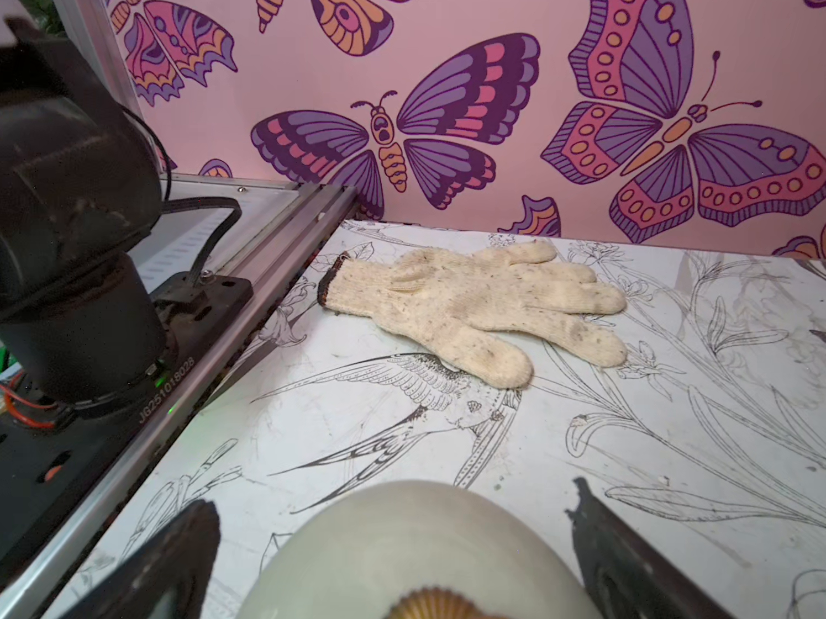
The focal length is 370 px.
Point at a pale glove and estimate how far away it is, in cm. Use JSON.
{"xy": [443, 297], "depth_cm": 26.5}
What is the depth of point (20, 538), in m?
0.149
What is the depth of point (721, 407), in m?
0.203
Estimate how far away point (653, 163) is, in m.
0.374
